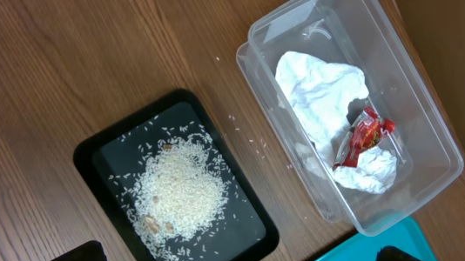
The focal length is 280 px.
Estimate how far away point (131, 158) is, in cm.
41.5
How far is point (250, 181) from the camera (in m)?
0.446
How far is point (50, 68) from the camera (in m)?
0.402
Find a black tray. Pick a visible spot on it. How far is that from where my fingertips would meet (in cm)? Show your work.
Where the fingertips would meet: pixel (239, 257), depth ≈ 9.5 cm
Black tray: pixel (106, 157), depth ≈ 40.9 cm
Forward = object depth − fingertip depth = 40.9 − 9.5 = 31.4 cm
Right of the fingertips ≈ -19.6 cm
Down from the fingertips ≈ -3.4 cm
Total distance = √(forward² + right² + down²) = √(31.4² + (-19.6)² + (-3.4)²) = 37.2 cm
